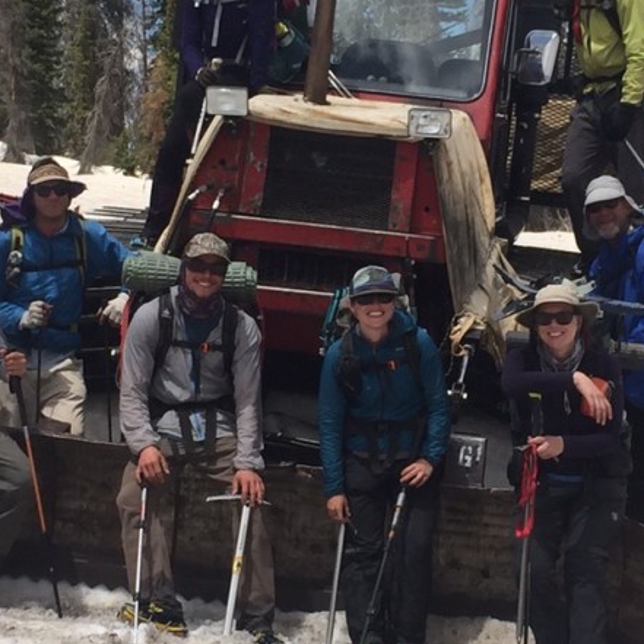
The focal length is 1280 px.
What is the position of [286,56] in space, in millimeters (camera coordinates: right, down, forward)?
(-213, -1609, 7684)

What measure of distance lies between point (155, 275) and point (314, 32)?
160 centimetres

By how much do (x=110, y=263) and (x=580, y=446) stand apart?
3001mm

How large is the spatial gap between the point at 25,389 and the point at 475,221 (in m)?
2.71

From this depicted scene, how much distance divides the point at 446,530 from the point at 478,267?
1.44 metres

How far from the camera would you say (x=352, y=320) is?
6.19 metres

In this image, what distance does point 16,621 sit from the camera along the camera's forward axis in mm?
5545

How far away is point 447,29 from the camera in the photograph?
781cm

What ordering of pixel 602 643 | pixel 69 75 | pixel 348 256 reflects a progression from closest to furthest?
pixel 602 643 < pixel 348 256 < pixel 69 75

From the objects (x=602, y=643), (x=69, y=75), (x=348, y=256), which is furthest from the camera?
(x=69, y=75)

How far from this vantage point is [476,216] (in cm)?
678

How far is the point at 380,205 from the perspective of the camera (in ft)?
22.4

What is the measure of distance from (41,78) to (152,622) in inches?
1496

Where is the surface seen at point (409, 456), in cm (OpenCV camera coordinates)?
(42, 64, 610)

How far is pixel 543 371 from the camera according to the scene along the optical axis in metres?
5.80

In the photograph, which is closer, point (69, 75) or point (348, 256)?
point (348, 256)

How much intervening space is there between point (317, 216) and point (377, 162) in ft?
1.42

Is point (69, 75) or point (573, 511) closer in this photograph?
point (573, 511)

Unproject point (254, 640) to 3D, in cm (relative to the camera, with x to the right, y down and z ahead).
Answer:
(-30, 144, 589)

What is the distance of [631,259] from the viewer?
6504 millimetres

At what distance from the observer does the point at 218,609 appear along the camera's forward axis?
633 cm

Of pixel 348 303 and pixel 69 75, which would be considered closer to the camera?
pixel 348 303

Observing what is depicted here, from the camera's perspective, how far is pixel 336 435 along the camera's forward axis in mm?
6072
